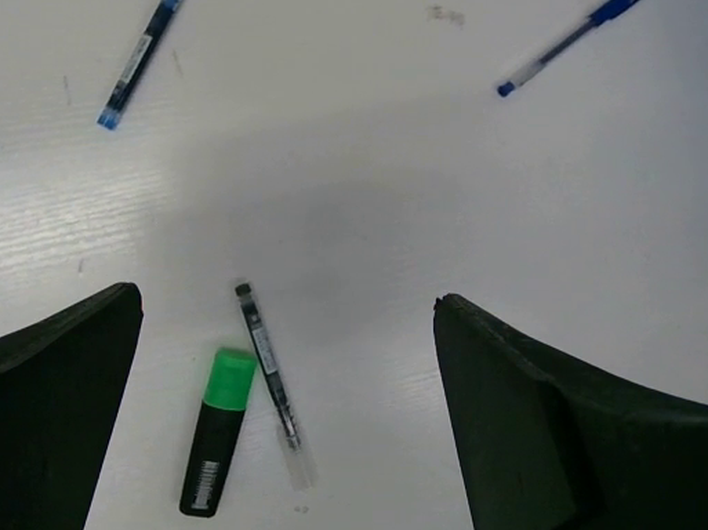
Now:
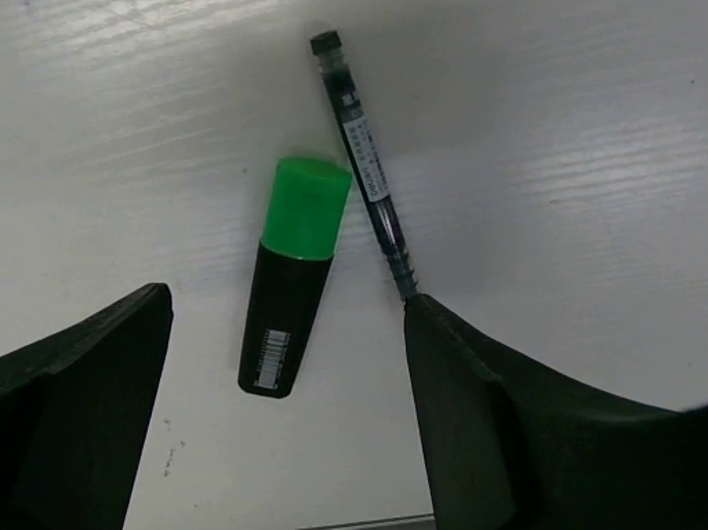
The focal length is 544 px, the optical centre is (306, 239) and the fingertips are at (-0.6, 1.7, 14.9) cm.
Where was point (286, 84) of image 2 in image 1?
[220, 310]
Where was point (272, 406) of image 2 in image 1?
[203, 525]
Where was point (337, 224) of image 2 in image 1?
[248, 388]
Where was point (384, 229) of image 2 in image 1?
[275, 391]
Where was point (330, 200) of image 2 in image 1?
[244, 373]
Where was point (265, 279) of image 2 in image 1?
[203, 424]
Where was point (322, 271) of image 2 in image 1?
[238, 420]
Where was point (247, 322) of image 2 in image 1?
[189, 460]
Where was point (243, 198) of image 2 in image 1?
[191, 376]
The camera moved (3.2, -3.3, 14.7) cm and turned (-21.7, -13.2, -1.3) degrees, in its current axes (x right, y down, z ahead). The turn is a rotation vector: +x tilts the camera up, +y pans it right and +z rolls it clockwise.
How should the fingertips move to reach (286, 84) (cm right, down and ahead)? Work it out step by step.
Match in image 1: (220, 310)
Lens distortion: small
With the camera's turn undone = (220, 310) rotated by (21.7, 13.2, 1.3) degrees = (348, 100)
Shift in x = 348 − 286 = 62 px
Pixels from centre = 348 − 306 = 42 px
Depth = (focal length × move right − pixels from centre × move ahead) / shift = (544 × 3.2 − 42 × 14.7) / 62 = (1740.8 − 617.4) / 62 = 1123.4 / 62 = 18.1 cm
Right of the camera = (x − centre x) × depth / focal length = (286 − 306) × 18.1 / 544 = -0.7 cm
Down from the camera = (y − centre y) × depth / focal length = (84 − 239) × 18.1 / 544 = -5.2 cm
From the fingertips = (right, down, depth) − fingertips = (-0.7, -5.2, 18.1) − (-0.6, 1.7, 14.9) = (-0.1, -6.9, 3.2) cm
Would the fingertips close on that exact spot? no
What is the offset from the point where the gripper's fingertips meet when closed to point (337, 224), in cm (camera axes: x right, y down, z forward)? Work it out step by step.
Match in image 1: (248, 388)
Lens distortion: small
With the camera's turn undone = (248, 388) rotated by (21.7, 13.2, 1.3) degrees = (374, 177)
Shift in y = 177 − 224 = -47 px
Pixels from centre = 177 − 239 = -62 px
Depth = (focal length × move down − pixels from centre × move ahead) / shift = (544 × (-3.3) − (-62) × 14.7) / (-47) = (-1795.2 − (-911.4)) / (-47) = -883.8 / (-47) = 18.8 cm
Right of the camera = (x − centre x) × depth / focal length = (337 − 306) × 18.8 / 544 = 1.1 cm
Down from the camera = (y − centre y) × depth / focal length = (224 − 239) × 18.8 / 544 = -0.5 cm
From the fingertips = (right, down, depth) − fingertips = (1.1, -0.5, 18.8) − (-0.6, 1.7, 14.9) = (1.7, -2.2, 3.9) cm
Would the fingertips close on that exact spot? no
